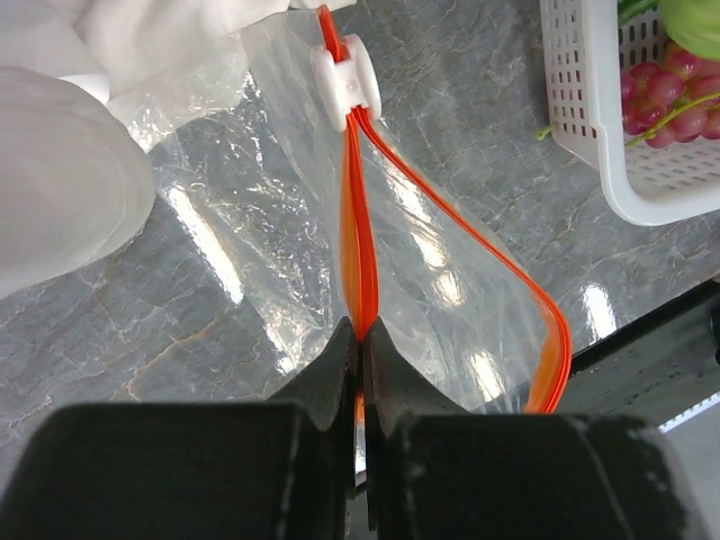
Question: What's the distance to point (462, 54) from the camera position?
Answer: 29.1 cm

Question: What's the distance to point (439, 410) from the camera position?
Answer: 7.7 cm

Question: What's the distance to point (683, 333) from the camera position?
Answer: 41.4 cm

